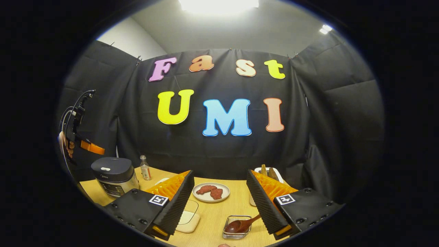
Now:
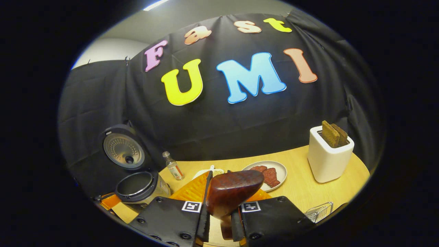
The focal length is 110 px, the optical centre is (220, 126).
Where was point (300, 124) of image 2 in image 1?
[256, 162]
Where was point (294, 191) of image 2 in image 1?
[231, 206]
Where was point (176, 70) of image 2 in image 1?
[172, 93]
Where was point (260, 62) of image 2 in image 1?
[237, 108]
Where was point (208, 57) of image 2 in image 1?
[201, 90]
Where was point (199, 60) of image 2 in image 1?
[192, 91]
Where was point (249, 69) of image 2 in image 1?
[227, 112]
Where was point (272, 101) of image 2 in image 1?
[237, 141]
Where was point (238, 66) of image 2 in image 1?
[220, 106]
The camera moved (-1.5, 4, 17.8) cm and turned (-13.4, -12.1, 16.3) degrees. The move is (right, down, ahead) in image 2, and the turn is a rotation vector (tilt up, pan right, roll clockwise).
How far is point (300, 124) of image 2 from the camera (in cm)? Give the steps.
Match in image 1: (256, 162)
Lens distortion: too large to triangulate
Depth ≈ 54.8 cm
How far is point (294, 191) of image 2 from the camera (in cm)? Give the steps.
Match in image 1: (231, 206)
Lens distortion: too large to triangulate
Depth ≈ 24.4 cm
